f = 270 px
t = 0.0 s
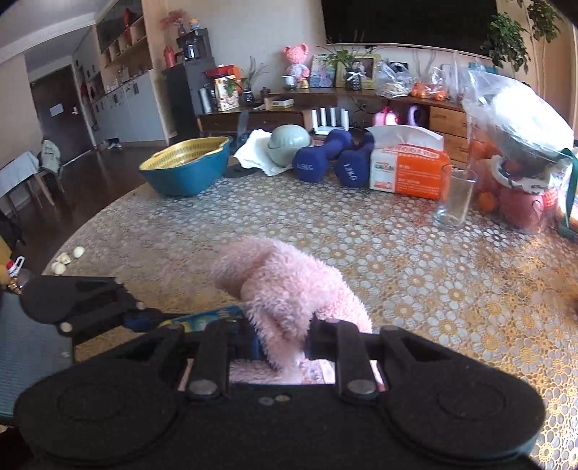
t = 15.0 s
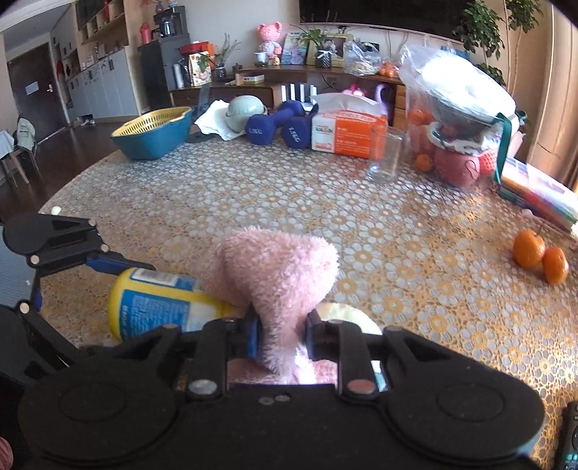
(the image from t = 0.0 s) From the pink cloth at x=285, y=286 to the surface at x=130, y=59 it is 411.0 centimeters.
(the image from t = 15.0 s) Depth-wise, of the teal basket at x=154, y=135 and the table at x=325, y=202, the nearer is the table.
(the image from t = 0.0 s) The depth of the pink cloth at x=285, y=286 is 10.6 centimeters.
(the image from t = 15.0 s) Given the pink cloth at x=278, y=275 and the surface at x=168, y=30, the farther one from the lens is the surface at x=168, y=30.
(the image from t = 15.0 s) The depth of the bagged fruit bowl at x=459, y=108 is 29.7 centimeters.
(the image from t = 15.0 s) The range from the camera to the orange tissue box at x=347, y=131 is 43.0 centimeters.
